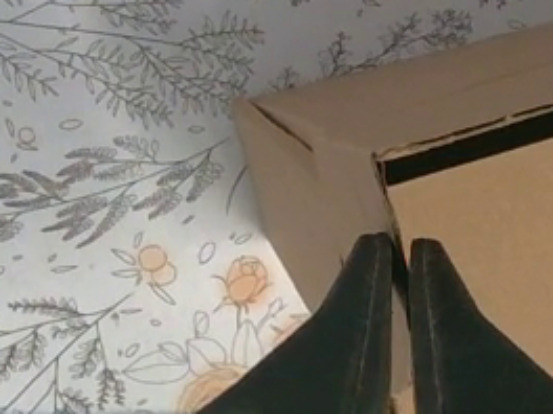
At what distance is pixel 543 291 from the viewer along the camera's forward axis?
195mm

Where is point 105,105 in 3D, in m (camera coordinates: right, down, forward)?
(-0.065, -0.040, 0.364)

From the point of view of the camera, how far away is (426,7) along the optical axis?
0.373 meters

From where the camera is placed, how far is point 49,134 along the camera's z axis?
36.3 centimetres

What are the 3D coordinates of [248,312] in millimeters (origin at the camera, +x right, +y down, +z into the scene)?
(-10, 43, 383)

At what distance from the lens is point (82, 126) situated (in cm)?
36.4

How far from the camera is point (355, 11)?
1.213 ft

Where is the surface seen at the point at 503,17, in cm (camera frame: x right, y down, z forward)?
(9.9, -8.2, 37.8)

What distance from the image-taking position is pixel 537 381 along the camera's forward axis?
0.276 ft

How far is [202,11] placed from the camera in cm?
36.3

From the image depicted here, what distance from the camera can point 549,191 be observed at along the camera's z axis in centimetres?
18.9

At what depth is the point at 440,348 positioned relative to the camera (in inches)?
3.74
